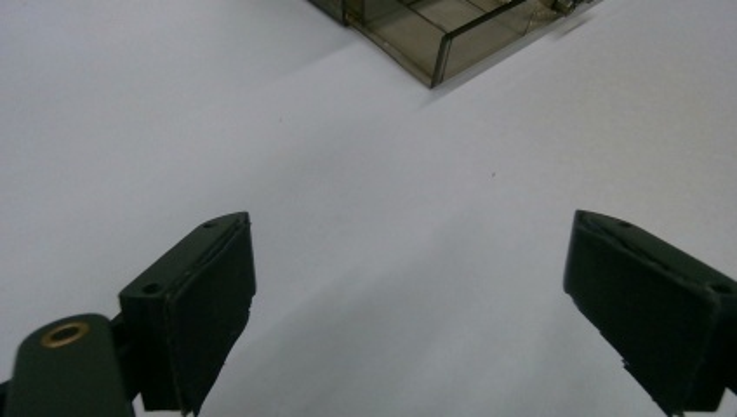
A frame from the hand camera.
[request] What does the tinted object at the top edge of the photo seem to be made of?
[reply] See-through plastic
[request] Camera distance of the open drawer at (452, 33)? Round it. Use a full sentence.
[reply] The distance between the lens and the open drawer at (452, 33) is 18 cm.
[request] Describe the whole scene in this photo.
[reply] Two dark gripper jaws reach in from the lower left and right over a plain, pale surface, with nothing held between them. At the top edge, part of a smoky, see-through box-like object is in view. Soft shadows fall across the surface.
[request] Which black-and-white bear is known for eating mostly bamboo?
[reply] The giant panda
[request] Are the camera and the spot at pixel (501, 264) less than 30 cm apart? Reply YES or NO.
[reply] YES
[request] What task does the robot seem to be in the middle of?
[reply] Possibly using a small drawer
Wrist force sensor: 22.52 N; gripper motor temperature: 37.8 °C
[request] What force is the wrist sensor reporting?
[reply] 22.52 N
